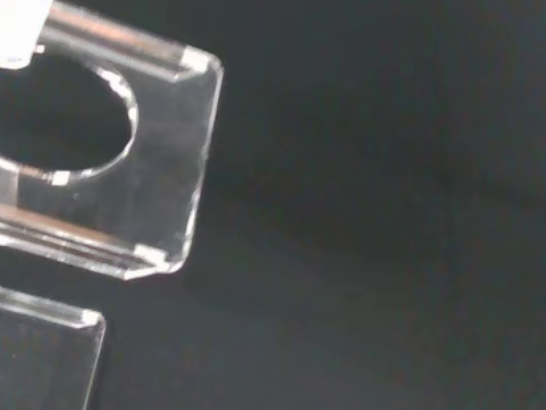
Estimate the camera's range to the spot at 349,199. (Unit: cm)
Somewhere near 49 centimeters.

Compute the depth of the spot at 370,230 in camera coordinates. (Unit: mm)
About 483 millimeters from the camera.

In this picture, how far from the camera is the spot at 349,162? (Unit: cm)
Maybe 51 centimeters.

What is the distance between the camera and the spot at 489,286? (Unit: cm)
49 centimeters from the camera.

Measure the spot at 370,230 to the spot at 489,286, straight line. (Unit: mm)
I'd say 80 millimeters.

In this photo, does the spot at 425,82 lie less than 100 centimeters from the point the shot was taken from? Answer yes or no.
Yes.

